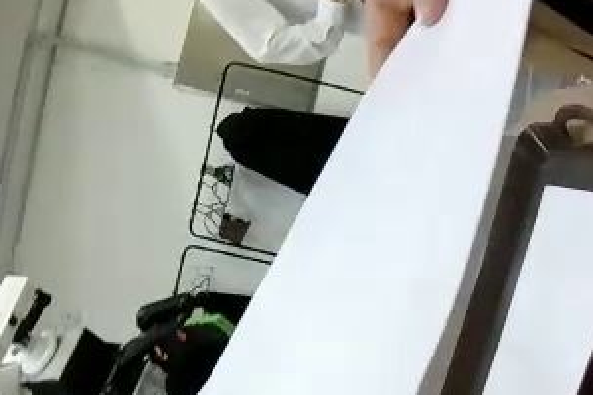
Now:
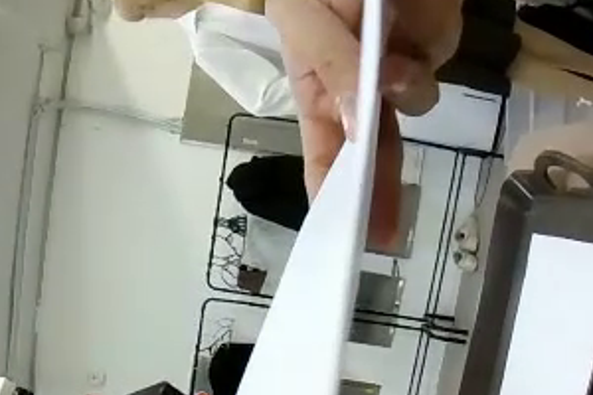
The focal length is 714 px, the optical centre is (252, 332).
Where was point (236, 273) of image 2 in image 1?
[219, 222]
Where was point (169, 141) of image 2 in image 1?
[162, 85]
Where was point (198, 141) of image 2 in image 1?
[191, 87]
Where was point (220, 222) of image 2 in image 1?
[207, 169]
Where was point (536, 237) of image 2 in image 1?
[549, 188]
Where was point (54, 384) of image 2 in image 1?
hidden
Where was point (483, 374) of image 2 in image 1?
[484, 319]
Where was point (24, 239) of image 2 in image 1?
[10, 174]
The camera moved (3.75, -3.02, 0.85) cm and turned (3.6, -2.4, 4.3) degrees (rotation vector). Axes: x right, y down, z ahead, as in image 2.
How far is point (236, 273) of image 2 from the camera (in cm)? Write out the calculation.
Same point in image 1: (219, 222)
Lens distortion: small
Without the rotation = (219, 222) rotated by (-3.6, 2.4, -4.3) degrees = (243, 269)
Shift in x = 243 − 236 = 7 px, too small to triangulate
Estimated depth ≈ 444.3 cm
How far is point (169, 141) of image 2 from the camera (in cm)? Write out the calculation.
Same point in image 1: (162, 85)
Lens distortion: too large to triangulate
Estimated depth ≈ 432.7 cm
